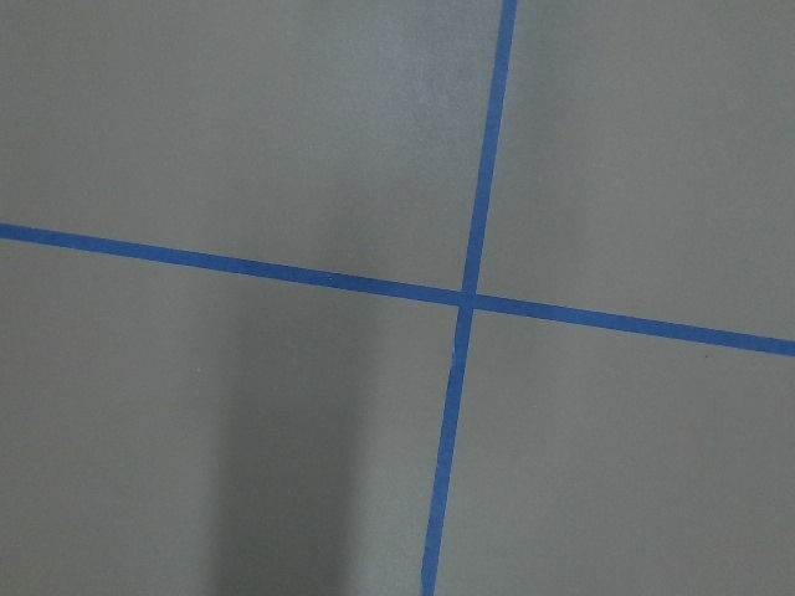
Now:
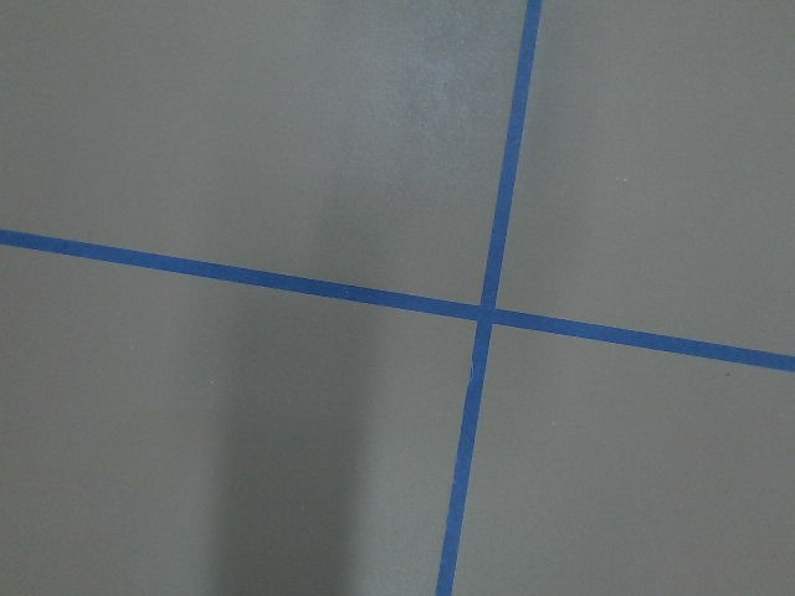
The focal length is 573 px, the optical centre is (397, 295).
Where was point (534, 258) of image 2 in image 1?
[514, 244]
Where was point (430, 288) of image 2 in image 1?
[412, 275]
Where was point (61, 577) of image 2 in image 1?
[52, 564]
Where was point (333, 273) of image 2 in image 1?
[316, 262]
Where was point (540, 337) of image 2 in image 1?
[521, 321]
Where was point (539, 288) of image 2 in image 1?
[519, 274]
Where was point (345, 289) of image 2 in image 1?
[328, 277]
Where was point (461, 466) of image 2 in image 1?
[444, 449]
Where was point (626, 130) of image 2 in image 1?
[604, 117]
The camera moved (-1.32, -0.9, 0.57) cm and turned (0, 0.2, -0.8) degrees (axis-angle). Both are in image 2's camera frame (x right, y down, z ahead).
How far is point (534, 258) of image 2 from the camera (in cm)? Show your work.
Match in image 1: (514, 244)
Lens distortion: small
Corrected for the turn = (514, 244) rotated by (0, -0.2, 0.8) degrees = (513, 246)
Disparity in x = 513 − 534 = -21 px
Pixels from centre = 513 − 397 = 116 px
Depth = (focal length × move right − pixels from centre × move ahead) / disparity = (573 × (-1.32) − 116 × 0.57) / (-21) = (-756.36 − 66.12) / (-21) = -822.48 / (-21) = 39.2 cm
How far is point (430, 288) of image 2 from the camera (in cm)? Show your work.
Match in image 1: (412, 275)
Lens distortion: small
Corrected for the turn = (412, 275) rotated by (0, -0.2, 0.8) degrees = (410, 275)
Disparity in x = 410 − 430 = -20 px
Pixels from centre = 410 − 397 = 13 px
Depth = (focal length × move right − pixels from centre × move ahead) / disparity = (573 × (-1.32) − 13 × 0.57) / (-20) = (-756.36 − 7.41) / (-20) = -763.77 / (-20) = 38.2 cm
